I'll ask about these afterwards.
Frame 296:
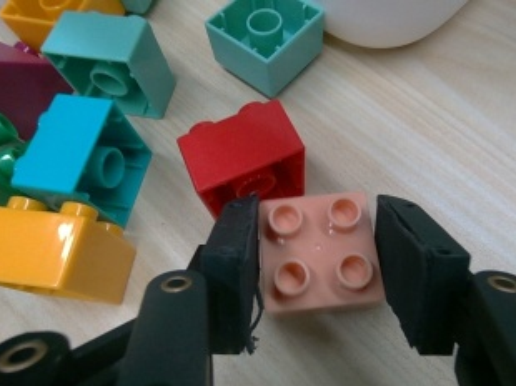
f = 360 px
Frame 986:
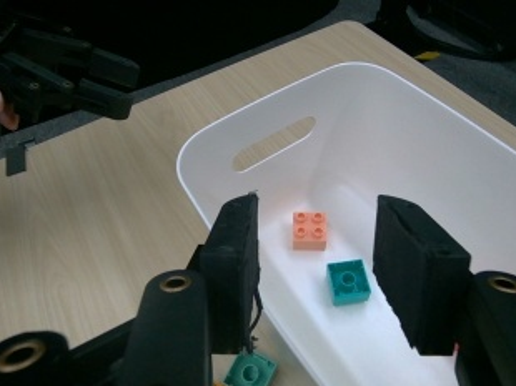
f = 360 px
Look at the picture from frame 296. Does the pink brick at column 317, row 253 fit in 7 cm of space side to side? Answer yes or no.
yes
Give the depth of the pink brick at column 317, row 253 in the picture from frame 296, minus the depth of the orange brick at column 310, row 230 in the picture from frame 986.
-25.6 cm
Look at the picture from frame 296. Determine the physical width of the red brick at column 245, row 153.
about 3.1 cm
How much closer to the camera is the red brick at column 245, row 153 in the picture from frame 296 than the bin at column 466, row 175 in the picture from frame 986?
16.6 cm
